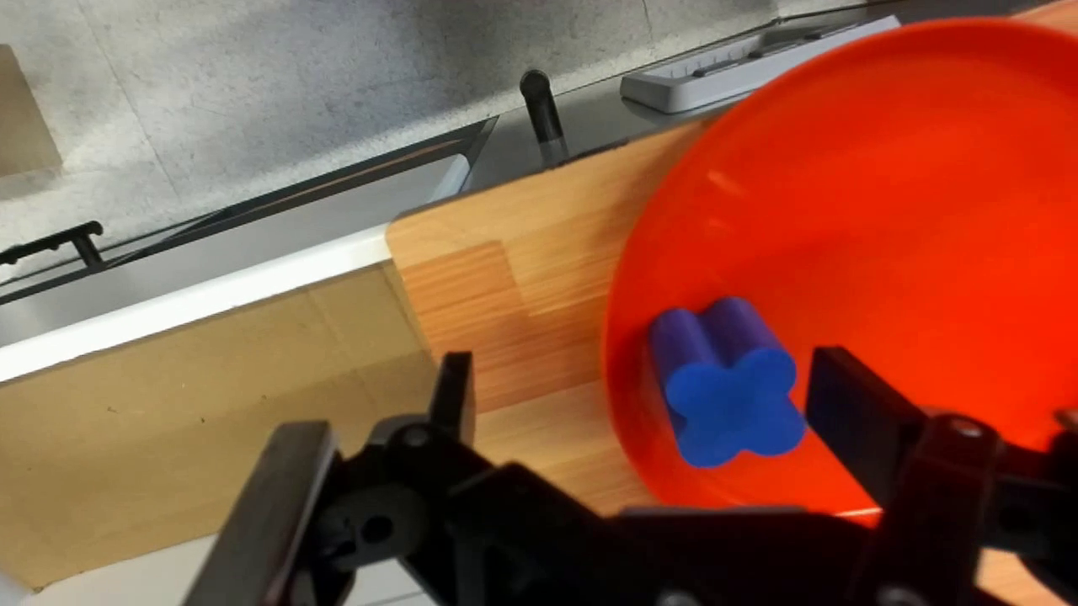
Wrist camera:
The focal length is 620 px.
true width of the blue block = 3.7cm
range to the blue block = 17.4cm
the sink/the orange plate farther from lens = the sink
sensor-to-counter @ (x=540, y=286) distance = 20.9cm
